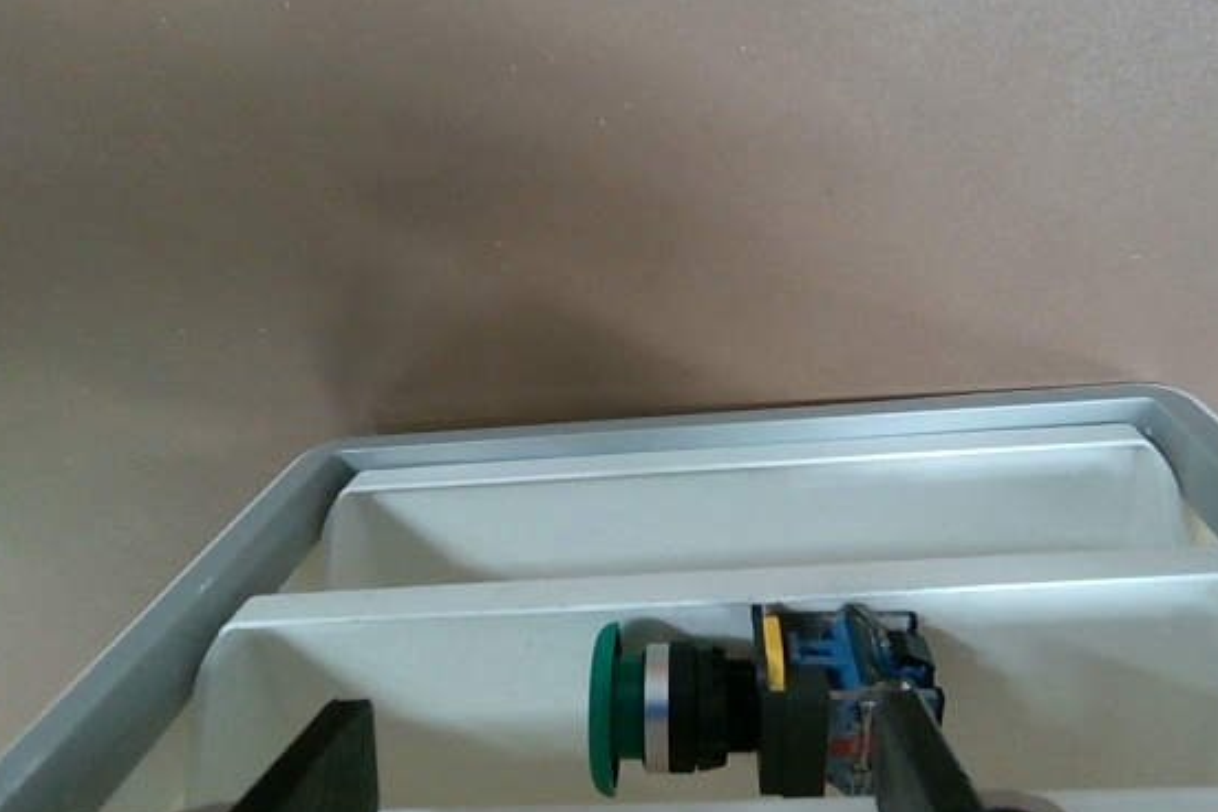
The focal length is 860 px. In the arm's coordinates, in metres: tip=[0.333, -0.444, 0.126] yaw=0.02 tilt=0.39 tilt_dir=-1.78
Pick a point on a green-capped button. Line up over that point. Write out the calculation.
Green-capped button: pixel (742, 693)
Where the gripper would land: (630, 714)
Error right in the picture ≈ 0.021 m
Error up in the picture ≈ -0.015 m (measured parallel to the ground, though from here the point appears above the landing spot)
Picture right, in the arm's axes = (cos(yaw), sin(yaw)) = (cos(0.02), sin(0.02)) = (1.000, 0.020)
Picture up, in the arm's axes = (-sin(yaw), cos(yaw)) = (-0.020, 1.000)
Move = error right * picture right + error up * picture up = 0.021 * (1.000, 0.020) + (-0.015) * (-0.020, 1.000) = (0.021, -0.015) m
New position = tip + move = (0.333, -0.444) + (0.021, -0.015) = (0.354, -0.459) m
Distance to move = sqrt(0.021^2 + (-0.015)^2) = 0.026 m
Lined up to begin with (within 0.02 m)? 0.026 >= 0.02, so no
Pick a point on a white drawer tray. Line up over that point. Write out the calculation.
White drawer tray: pixel (411, 671)
Where the gripper would land: (630, 714)
Error right in the picture ≈ -0.063 m
Error up in the picture ≈ -0.030 m (measured parallel to the ground, though from here the point appears above the landing spot)
Picture right, in the arm's axes = (cos(yaw), sin(yaw)) = (cos(0.02), sin(0.02)) = (1.000, 0.020)
Picture up, in the arm's axes = (-sin(yaw), cos(yaw)) = (-0.020, 1.000)
Move = error right * picture right + error up * picture up = -0.063 * (1.000, 0.020) + (-0.030) * (-0.020, 1.000) = (-0.062, -0.031) m
New position = tip + move = (0.333, -0.444) + (-0.062, -0.031) = (0.271, -0.475) m
Distance to move = sqrt((-0.062)^2 + (-0.031)^2) = 0.069 m
Lined up to begin with (within 0.02 m)? 0.069 >= 0.02, so no
